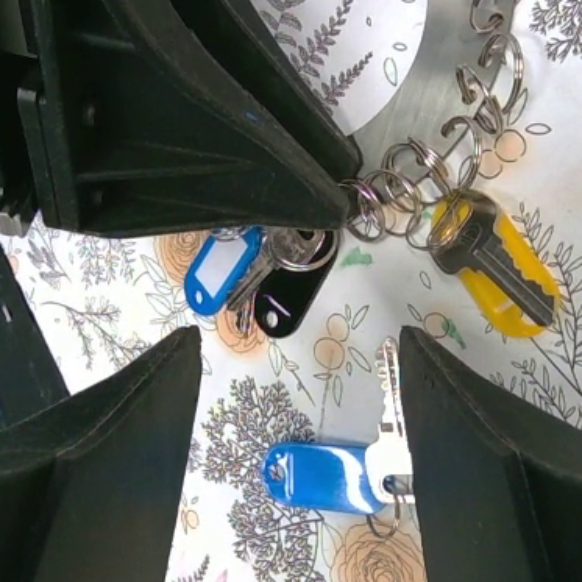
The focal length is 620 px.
<question>If this photo were printed on clear film and viewed from the back, would the blue tag @ (311,476) be on the right or left of the yellow-tagged key @ (478,245)?</question>
<answer>right</answer>
<question>Would pulling the blue tag @ (311,476) toward the yellow-tagged key @ (478,245) mean dragging it to the right in the image?</question>
<answer>yes</answer>
<question>Scanning this photo from top to bottom, which do you reach first, the yellow-tagged key @ (478,245) or the blue tag @ (311,476)?</question>
<answer>the yellow-tagged key</answer>
<question>Taking the top-left corner as the origin, which would have the maximum y pixel coordinate, the yellow-tagged key @ (478,245) or the blue tag @ (311,476)?</question>
<answer>the blue tag</answer>
